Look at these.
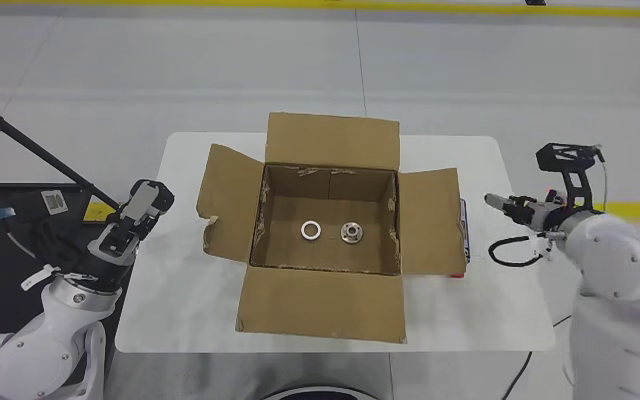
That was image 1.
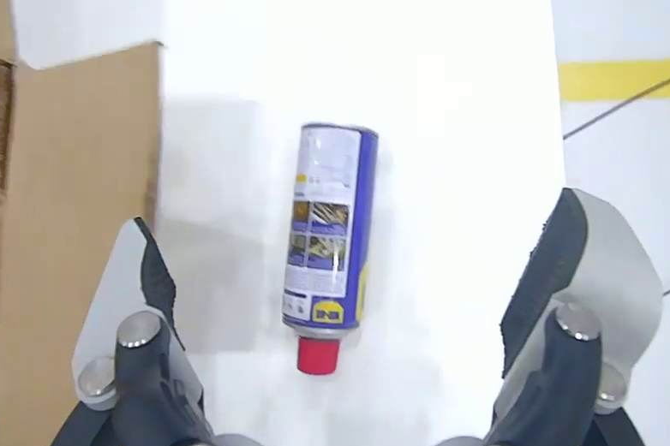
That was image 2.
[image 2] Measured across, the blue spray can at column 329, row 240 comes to 0.060 m.
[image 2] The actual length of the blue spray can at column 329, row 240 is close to 0.191 m.
